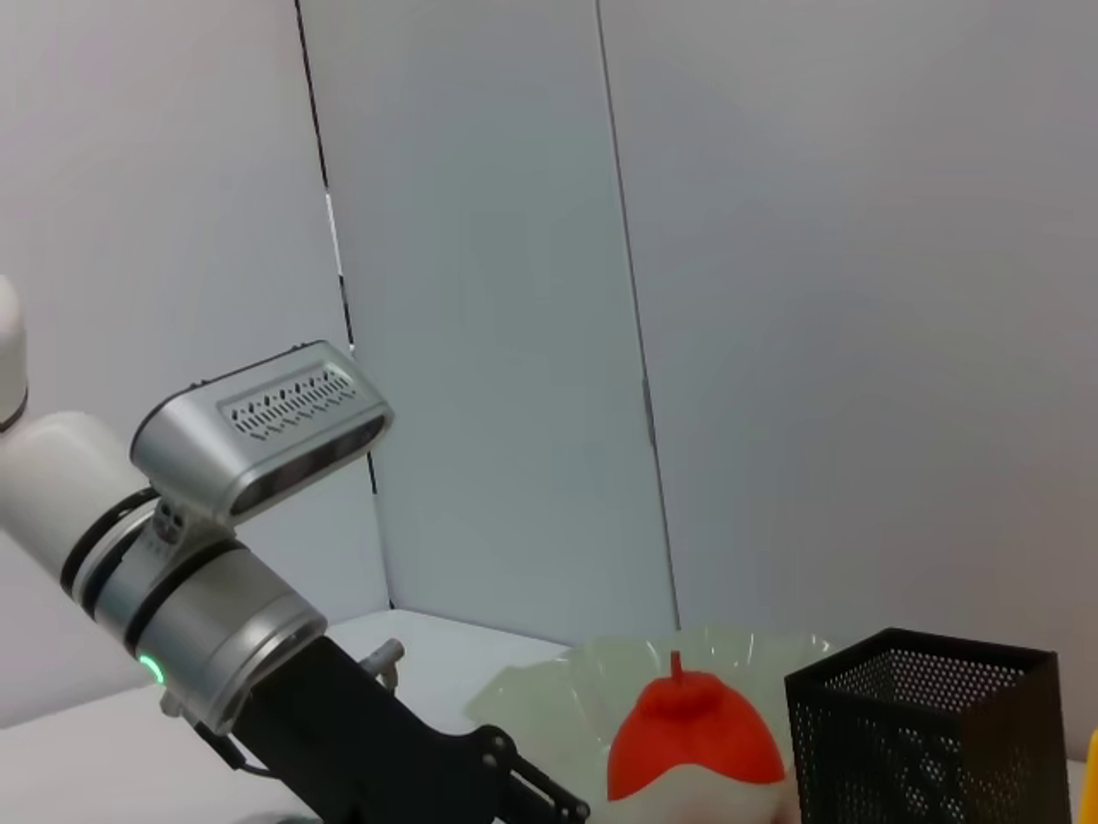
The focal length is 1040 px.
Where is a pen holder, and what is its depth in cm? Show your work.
Pixel: (920, 728)
Endpoints: (791, 727), (1061, 727)
Size in the image = 1061 − 791 = 270 px
Real size ≈ 9.5 cm
Depth = focal length × real size ÷ size in the image = 1040 × 9.5 ÷ 270 = 36.6 cm
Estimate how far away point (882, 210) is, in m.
0.56
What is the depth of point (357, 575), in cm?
102.1
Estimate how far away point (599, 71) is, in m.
0.70
